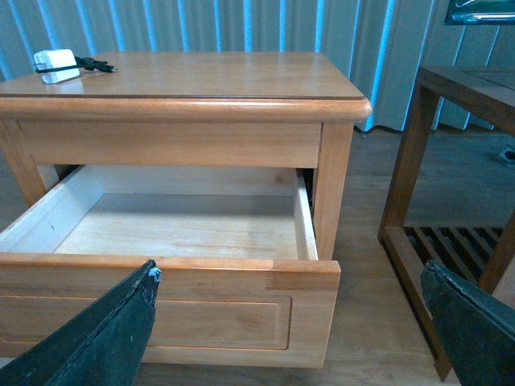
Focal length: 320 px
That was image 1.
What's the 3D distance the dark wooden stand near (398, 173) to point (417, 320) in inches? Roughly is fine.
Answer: 13
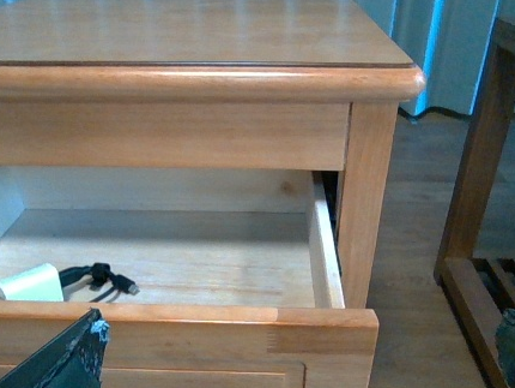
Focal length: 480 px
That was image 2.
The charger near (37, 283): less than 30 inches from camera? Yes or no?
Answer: Yes.
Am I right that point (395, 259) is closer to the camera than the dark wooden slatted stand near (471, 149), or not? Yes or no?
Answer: No.
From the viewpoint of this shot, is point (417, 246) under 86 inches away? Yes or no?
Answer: Yes.
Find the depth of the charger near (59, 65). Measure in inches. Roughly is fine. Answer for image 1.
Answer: 16
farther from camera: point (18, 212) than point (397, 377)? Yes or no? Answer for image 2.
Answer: No.
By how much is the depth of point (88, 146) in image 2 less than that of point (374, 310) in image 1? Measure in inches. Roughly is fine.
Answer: 12
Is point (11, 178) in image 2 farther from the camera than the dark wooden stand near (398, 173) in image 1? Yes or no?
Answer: No.
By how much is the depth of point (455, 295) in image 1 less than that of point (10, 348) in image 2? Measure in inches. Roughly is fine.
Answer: 8
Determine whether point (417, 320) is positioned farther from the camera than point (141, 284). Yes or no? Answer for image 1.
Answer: Yes.
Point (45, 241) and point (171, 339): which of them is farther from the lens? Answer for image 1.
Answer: point (45, 241)
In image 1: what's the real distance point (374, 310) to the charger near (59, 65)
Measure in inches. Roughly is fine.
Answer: 29
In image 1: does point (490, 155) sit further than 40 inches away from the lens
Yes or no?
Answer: Yes.
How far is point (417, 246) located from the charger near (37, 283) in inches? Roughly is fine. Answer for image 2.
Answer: 32
